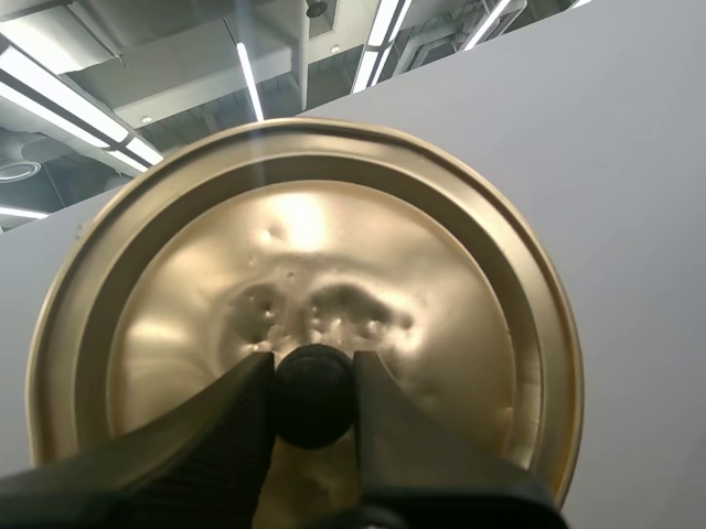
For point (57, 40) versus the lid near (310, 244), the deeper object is point (57, 40).
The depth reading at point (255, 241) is 14.3 cm.
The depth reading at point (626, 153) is 22.5 cm.
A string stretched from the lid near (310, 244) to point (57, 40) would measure 50.1 cm.
